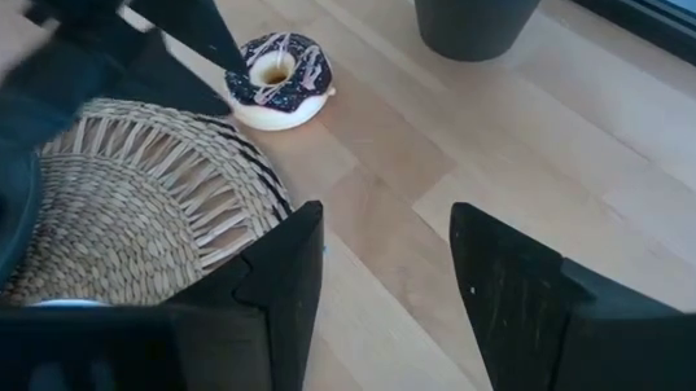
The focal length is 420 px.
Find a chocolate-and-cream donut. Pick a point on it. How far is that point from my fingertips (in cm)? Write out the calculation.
Where the fingertips would meet: pixel (392, 227), depth ≈ 10.9 cm
Chocolate-and-cream donut: pixel (281, 93), depth ≈ 29.3 cm
Forward = object depth - fingertip depth = 29.3 - 10.9 = 18.4 cm
Right of the fingertips ≈ -5.9 cm
Down from the fingertips ≈ -6.2 cm
Distance = sqrt(forward^2 + right^2 + down^2) = sqrt(18.4^2 + (-5.9)^2 + (-6.2)^2) = 20.3 cm
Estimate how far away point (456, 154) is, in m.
0.290
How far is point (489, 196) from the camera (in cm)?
27.3
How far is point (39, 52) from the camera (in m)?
0.152
